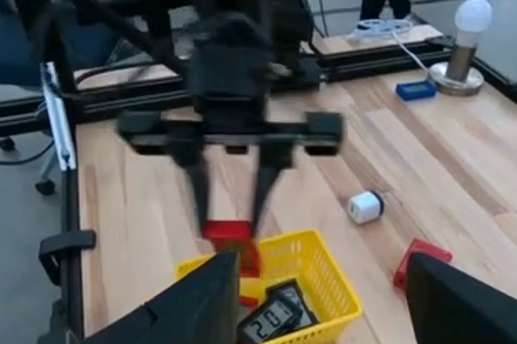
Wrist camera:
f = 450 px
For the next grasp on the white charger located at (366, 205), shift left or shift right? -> right
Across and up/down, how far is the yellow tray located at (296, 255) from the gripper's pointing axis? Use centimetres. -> right by 0.2, down by 17.5
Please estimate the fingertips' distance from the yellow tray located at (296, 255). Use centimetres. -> 37.6
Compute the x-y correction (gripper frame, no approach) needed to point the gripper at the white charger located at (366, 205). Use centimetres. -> right by 9.0, down by 14.8
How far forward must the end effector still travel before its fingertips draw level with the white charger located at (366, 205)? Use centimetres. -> 41.0
